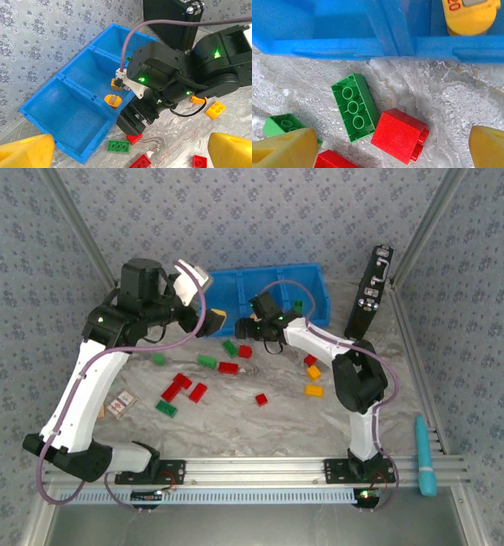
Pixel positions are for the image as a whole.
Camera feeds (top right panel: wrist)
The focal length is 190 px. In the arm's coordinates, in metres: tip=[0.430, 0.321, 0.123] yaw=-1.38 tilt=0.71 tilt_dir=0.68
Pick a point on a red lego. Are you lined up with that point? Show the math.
Red lego: at (399, 135)
Going straight down, the gripper lands at: (431, 116)
Error right in the image ≈ -0.022 m
Error up in the image ≈ -0.013 m
Image right, in the arm's axes = (cos(yaw), sin(yaw)) = (cos(-1.38), sin(-1.38)) = (0.190, -0.982)
Image up, in the arm's axes = (-sin(yaw), cos(yaw)) = (0.982, 0.190)
Move = error right × image right + error up × image up = -0.022 × (0.190, -0.982) + (-0.013) × (0.982, 0.190) = (-0.017, 0.019) m
New position = tip + move = (0.430, 0.321) + (-0.017, 0.019) = (0.413, 0.340) m
Distance to move = √((-0.017)² + 0.019²) = 0.025 m
Lined up (within 0.02 m)? 0.025 ≥ 0.02, so no
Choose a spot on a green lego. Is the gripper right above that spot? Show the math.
Green lego: at (354, 106)
Going straight down, the gripper lands at: (431, 116)
Error right in the image ≈ -0.077 m
Error up in the image ≈ 0.011 m
Image right, in the arm's axes = (cos(yaw), sin(yaw)) = (cos(-1.38), sin(-1.38)) = (0.190, -0.982)
Image up, in the arm's axes = (-sin(yaw), cos(yaw)) = (0.982, 0.190)
Move = error right × image right + error up × image up = -0.077 × (0.190, -0.982) + 0.011 × (0.982, 0.190) = (-0.004, 0.078) m
New position = tip + move = (0.430, 0.321) + (-0.004, 0.078) = (0.426, 0.399) m
Distance to move = √((-0.004)² + 0.078²) = 0.078 m
Lined up (within 0.02 m)? 0.078 ≥ 0.02, so no
